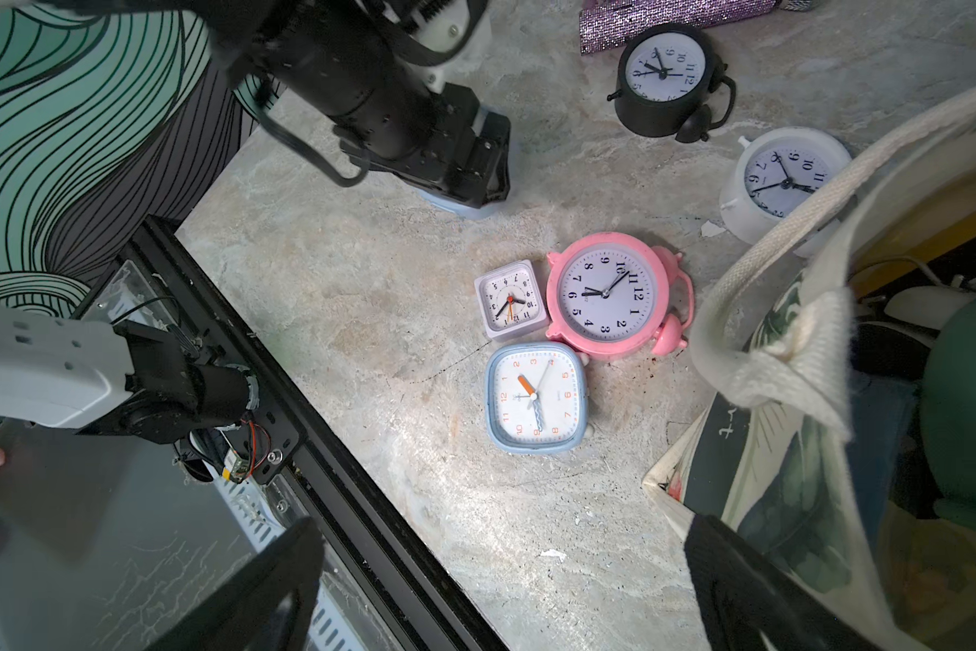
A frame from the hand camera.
Pretend the robot grabs the light blue alarm clock at <534, 374> and brings it to the white clock at <787, 163>. Does the gripper carry it left or right in the frame?
Answer: Right
Straight-line distance from the fingertips of the gripper to the canvas bag at <791, 372>: at most 20 cm? Reply YES or NO.
Answer: YES
The black-rimmed round clock at <670, 70> must be brought in line with the gripper. Does it move left or right in the image?
Answer: Left
Is 9.3 cm of forward travel enough to carry the fingertips beyond the point where they line up with the light blue alarm clock at <534, 374>? Reply YES or NO.
Answer: NO
Toward the canvas bag at <791, 372> in the image: is the black-rimmed round clock at <670, 70> moved up or down?
Answer: Down
depth check: moving the black-rimmed round clock at <670, 70> to the canvas bag at <791, 372>, does it go closer to the camera or farther from it?
Answer: Closer
With the white clock at <787, 163> as the destination, does the canvas bag at <791, 372> travel closer to the camera or farther from the camera?
Answer: Farther
